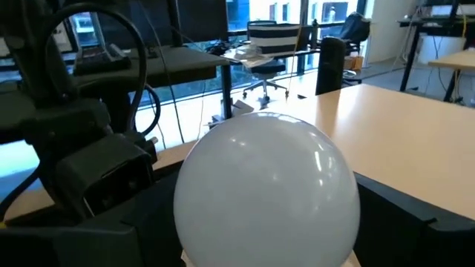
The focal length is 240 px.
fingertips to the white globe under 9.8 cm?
Yes
